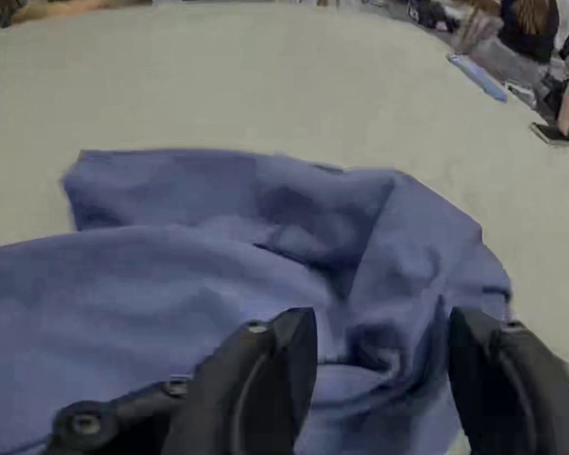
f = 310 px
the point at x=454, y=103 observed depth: 18.3 in
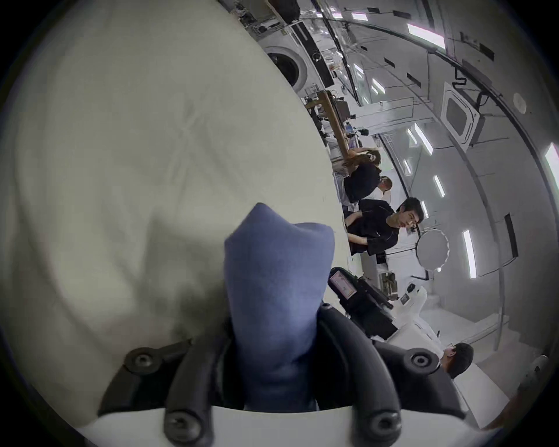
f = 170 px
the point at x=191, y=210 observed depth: 4.3 in
